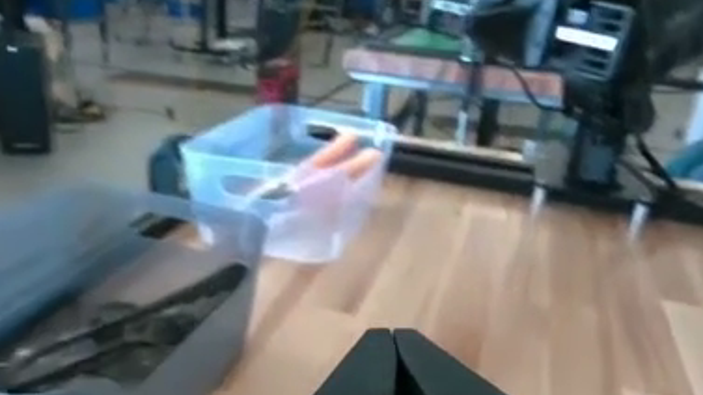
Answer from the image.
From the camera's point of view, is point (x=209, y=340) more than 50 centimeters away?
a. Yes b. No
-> b. No
